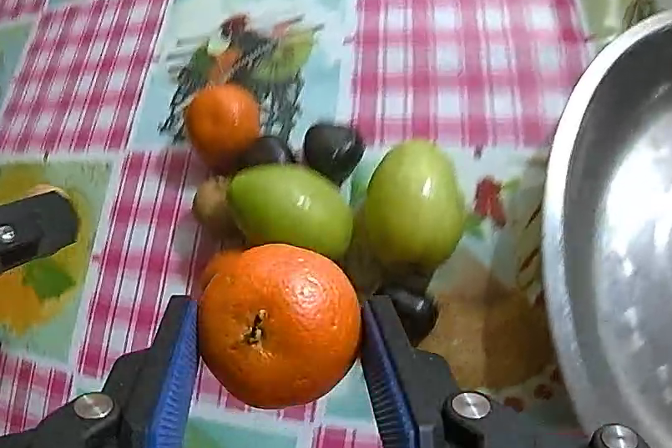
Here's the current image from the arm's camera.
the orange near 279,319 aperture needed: 3.5 cm
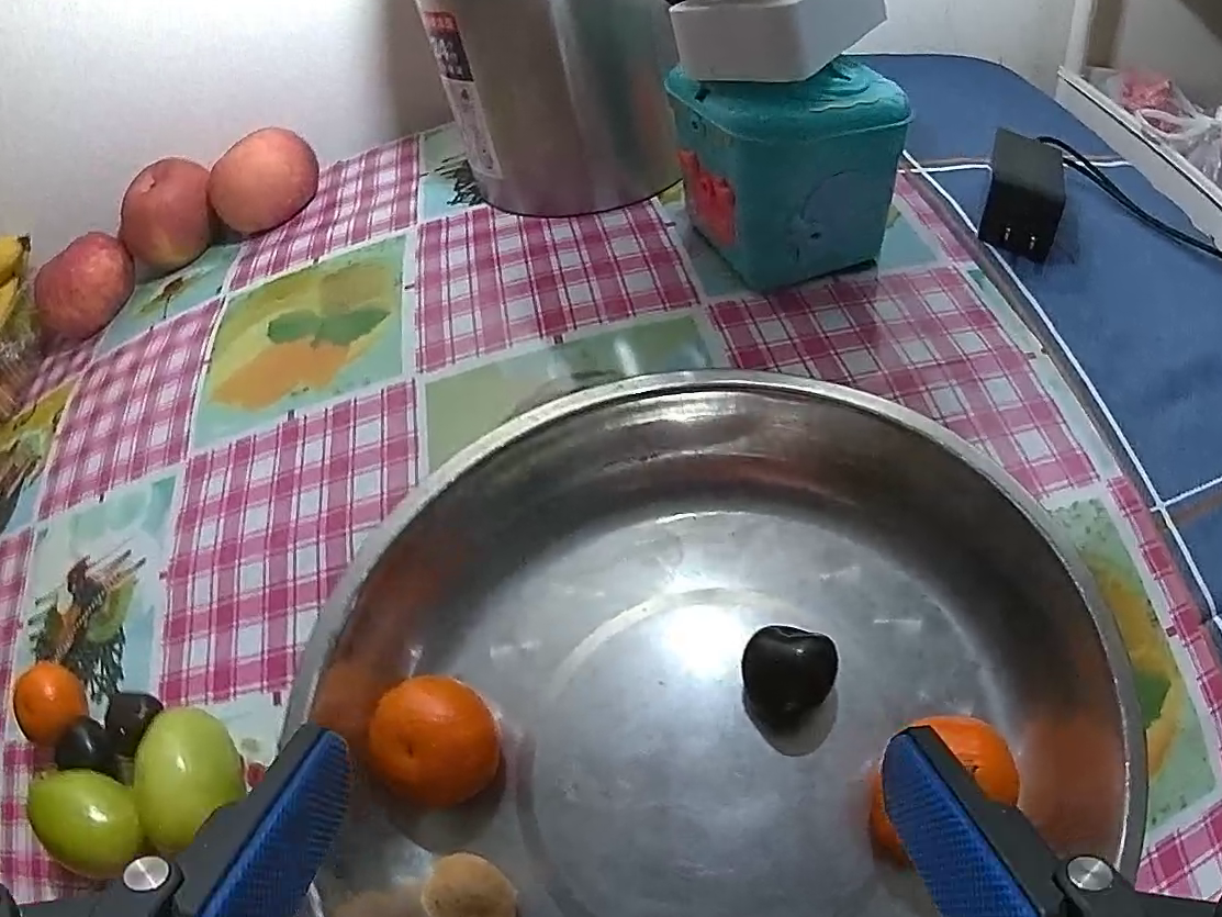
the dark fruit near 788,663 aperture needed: 2.5 cm
